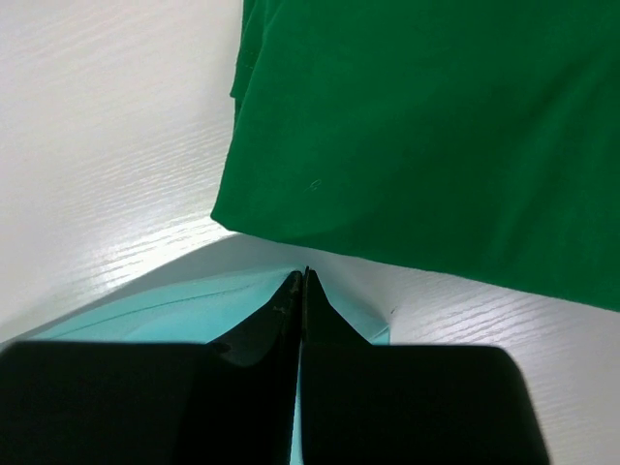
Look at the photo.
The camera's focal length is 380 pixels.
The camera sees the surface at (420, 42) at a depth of 15.5 cm.
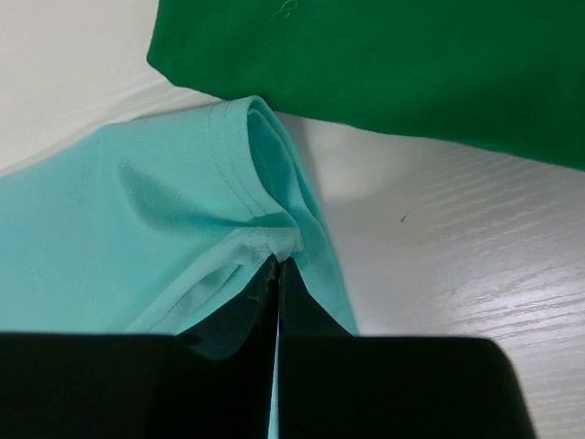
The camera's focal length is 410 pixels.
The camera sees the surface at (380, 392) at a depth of 3.1 cm.
